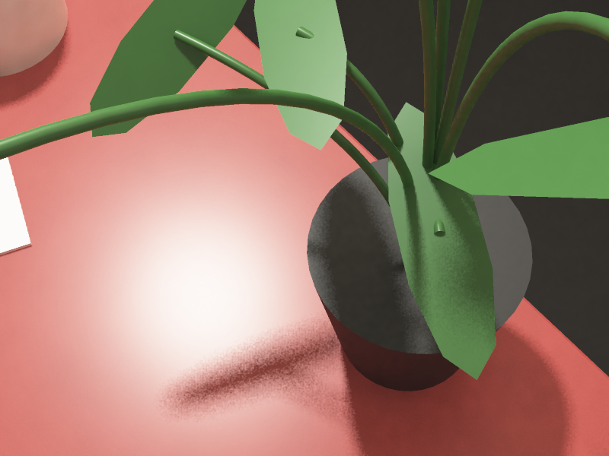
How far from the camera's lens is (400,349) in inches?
15.43

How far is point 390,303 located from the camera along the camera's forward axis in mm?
401

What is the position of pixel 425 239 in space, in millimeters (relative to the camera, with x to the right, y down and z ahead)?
(42, 4, 345)

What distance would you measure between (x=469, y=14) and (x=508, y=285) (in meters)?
0.15

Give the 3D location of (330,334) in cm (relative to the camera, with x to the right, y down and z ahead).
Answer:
(1.3, 5.2, 48.7)

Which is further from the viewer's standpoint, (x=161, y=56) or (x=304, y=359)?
(x=304, y=359)

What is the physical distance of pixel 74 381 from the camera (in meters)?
0.48

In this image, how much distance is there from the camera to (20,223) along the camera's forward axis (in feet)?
1.70

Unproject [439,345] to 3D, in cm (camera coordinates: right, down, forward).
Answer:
(4.6, 4.0, 33.2)

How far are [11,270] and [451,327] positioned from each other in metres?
0.27

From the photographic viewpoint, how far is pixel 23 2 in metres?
0.53

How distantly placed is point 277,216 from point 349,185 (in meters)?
0.10

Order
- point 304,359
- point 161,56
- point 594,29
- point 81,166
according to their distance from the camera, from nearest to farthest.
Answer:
1. point 594,29
2. point 161,56
3. point 304,359
4. point 81,166

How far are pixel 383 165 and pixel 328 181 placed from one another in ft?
0.32

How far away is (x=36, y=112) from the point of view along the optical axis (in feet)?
1.82

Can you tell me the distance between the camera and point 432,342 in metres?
0.39

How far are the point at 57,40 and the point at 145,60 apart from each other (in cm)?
21.7

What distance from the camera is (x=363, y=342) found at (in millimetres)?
402

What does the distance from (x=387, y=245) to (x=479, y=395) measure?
104 millimetres

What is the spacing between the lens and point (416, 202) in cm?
35.0

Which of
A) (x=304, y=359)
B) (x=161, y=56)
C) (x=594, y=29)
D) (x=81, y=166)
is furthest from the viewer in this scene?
(x=81, y=166)

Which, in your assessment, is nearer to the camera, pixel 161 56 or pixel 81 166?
pixel 161 56
